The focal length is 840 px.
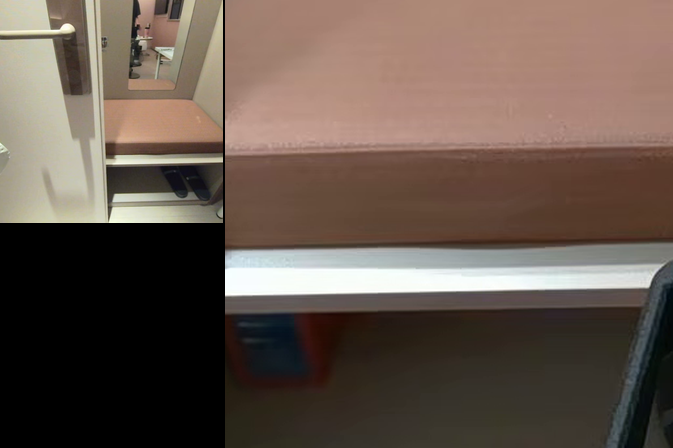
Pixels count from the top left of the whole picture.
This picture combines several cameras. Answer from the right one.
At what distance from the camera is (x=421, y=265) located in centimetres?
66.2

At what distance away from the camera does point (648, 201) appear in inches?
24.58

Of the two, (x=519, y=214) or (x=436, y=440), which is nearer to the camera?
(x=519, y=214)

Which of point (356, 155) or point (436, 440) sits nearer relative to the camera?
point (356, 155)

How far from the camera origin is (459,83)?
0.708m

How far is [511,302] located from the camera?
63.1cm

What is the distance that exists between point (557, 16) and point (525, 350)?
1.490 feet

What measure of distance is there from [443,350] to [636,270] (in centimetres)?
53.2

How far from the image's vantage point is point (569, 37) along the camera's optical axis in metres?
0.761

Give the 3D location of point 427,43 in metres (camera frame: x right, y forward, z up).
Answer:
(-0.013, 0.781, 0.156)

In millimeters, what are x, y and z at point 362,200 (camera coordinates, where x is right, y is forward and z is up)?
(-61, 670, 16)

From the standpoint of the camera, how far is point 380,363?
3.651 ft

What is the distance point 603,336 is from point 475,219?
18.94 inches

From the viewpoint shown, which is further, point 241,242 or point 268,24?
point 268,24

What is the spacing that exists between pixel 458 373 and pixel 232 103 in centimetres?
48.4

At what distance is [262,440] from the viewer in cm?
104.0

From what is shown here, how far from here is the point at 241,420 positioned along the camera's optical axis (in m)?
1.075

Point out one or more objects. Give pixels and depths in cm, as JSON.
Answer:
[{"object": "brown cushion", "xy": [539, 85], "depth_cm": 68.8}, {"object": "shelf", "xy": [525, 273], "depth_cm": 63.6}]
